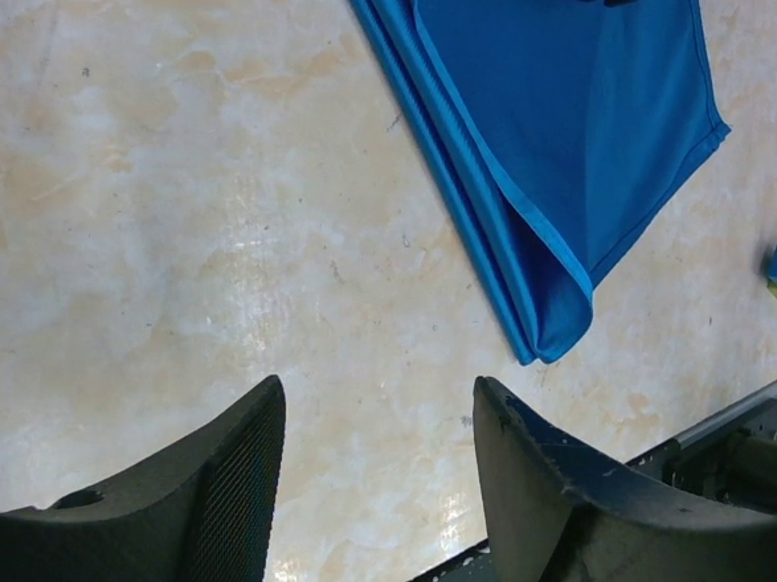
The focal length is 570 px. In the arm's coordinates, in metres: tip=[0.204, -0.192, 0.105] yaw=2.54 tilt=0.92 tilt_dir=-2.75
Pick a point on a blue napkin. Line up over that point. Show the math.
Blue napkin: pixel (555, 89)
Spot straight below the gripper: (241, 339)
Gap right in the picture ≈ 0.171 m
Gap up in the picture ≈ 0.117 m
Picture right, in the arm's axes = (cos(yaw), sin(yaw)) = (cos(2.54), sin(2.54)) = (-0.824, 0.566)
Picture up, in the arm's axes = (-sin(yaw), cos(yaw)) = (-0.566, -0.824)
Move = gap right × picture right + gap up × picture up = 0.171 × (-0.824, 0.566) + 0.117 × (-0.566, -0.824) = (-0.207, 0.000) m
New position = tip + move = (0.204, -0.192) + (-0.207, 0.000) = (-0.003, -0.192) m
Distance to move = √((-0.207)² + 0.000²) = 0.207 m
Already lined up (within 0.02 m)? 0.207 ≥ 0.02, so no
